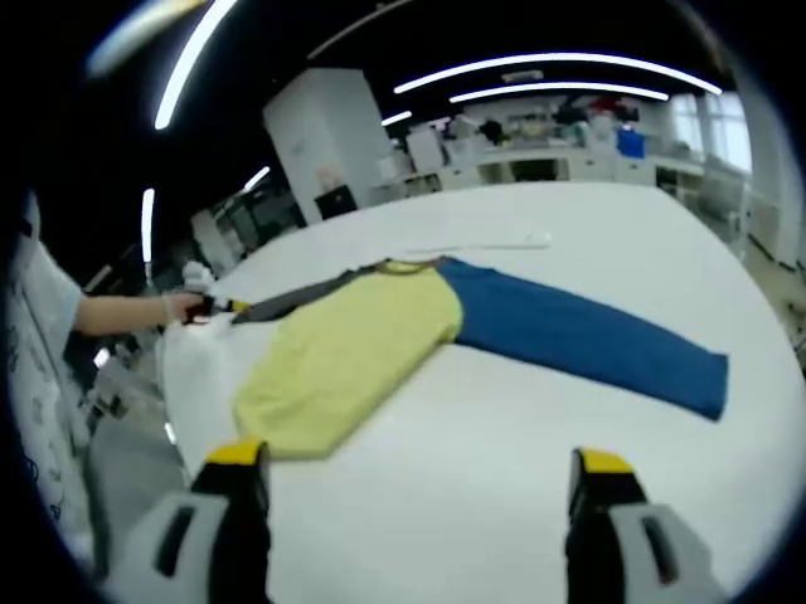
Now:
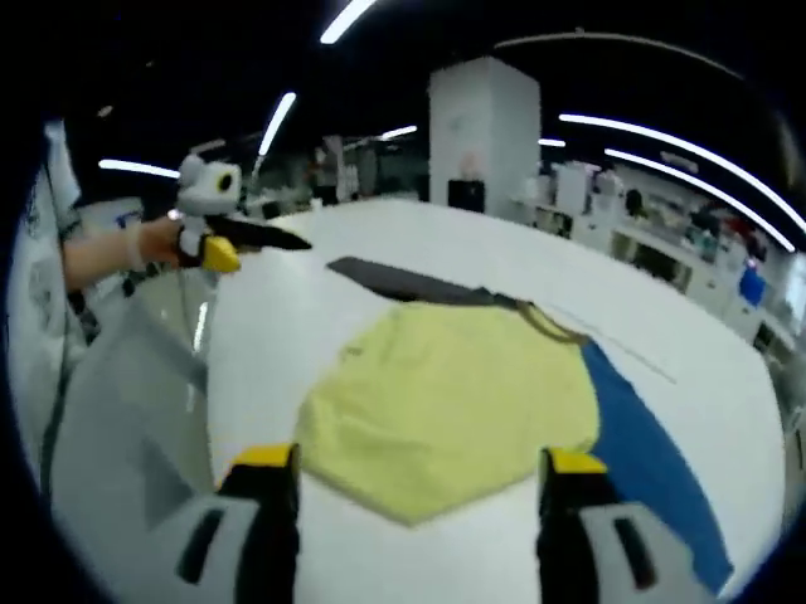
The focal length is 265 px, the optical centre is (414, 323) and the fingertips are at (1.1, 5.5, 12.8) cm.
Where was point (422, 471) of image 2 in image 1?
[322, 411]
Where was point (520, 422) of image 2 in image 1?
[391, 342]
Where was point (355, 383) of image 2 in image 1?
[264, 383]
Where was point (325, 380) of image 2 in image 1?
[243, 392]
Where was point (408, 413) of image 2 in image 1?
[304, 382]
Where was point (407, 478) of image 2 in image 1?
[316, 422]
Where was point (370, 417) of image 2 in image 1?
[279, 398]
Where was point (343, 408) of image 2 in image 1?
[260, 401]
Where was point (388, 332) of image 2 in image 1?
[280, 340]
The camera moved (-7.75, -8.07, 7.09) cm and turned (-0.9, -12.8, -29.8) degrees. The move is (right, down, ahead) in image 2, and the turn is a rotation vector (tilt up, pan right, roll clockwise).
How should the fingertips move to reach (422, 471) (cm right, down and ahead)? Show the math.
Match in image 1: (322, 411)
Lens distortion: too large to triangulate
Depth by eye ≈ 19.4 cm
Right of the camera ≈ 0.6 cm
Down from the camera ≈ 12.2 cm
Offset = (right, down, depth) − fingertips = (0.6, 12.2, 19.4) − (1.1, 5.5, 12.8) = (-0.5, 6.7, 6.6) cm
Is that point where the fingertips would close? no
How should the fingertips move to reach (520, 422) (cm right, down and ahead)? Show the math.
Match in image 1: (391, 342)
Lens distortion: too large to triangulate
Depth by eye ≈ 23.8 cm
Right of the camera ≈ 10.7 cm
Down from the camera ≈ 9.9 cm
Offset = (right, down, depth) − fingertips = (10.7, 9.9, 23.8) − (1.1, 5.5, 12.8) = (9.6, 4.4, 11.0) cm
Is that point where the fingertips would close? no
